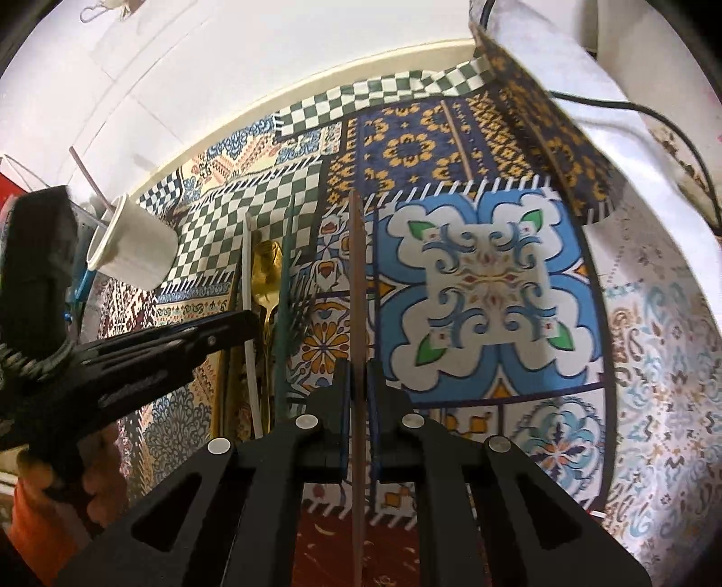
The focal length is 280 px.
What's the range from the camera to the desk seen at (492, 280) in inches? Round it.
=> ~6 inches
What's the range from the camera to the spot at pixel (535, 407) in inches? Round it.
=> ~4 inches
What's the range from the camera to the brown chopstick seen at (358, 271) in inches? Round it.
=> ~5 inches
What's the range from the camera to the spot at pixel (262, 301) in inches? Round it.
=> ~8 inches
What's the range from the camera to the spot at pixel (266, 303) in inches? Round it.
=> ~8 inches
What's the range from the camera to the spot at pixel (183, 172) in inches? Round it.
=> ~12 inches
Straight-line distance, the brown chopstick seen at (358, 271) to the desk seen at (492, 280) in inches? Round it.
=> ~3 inches
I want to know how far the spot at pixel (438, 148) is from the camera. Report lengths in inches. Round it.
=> ~7 inches
